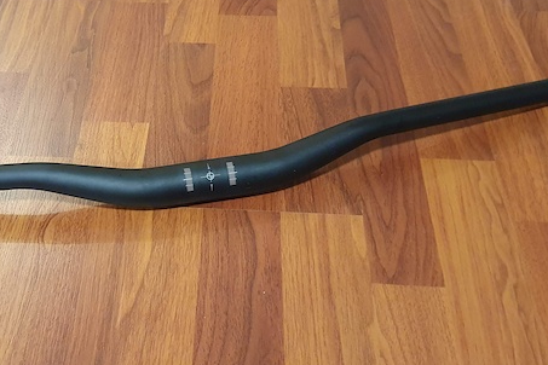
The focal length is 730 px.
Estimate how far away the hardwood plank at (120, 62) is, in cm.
77.1
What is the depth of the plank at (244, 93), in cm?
71.6
